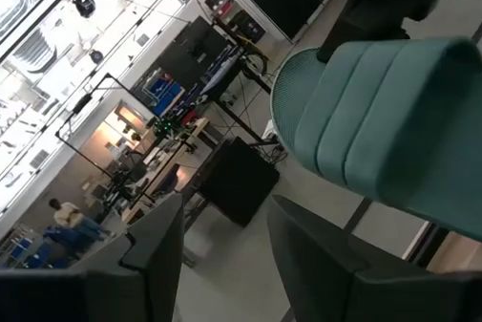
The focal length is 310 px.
**which direction should the robot hand go, and how much, to face the held slide at (x=395, y=121) straight on
Answer in a sentence.**
Lining the jaws up with the held slide at (x=395, y=121) requires a translation of 9.9cm to the right and 1.3cm up.

**please estimate depth for the held slide at (x=395, y=121)
Answer in a sentence.**
Measured from the camera, the held slide at (x=395, y=121) is 17.0cm away.

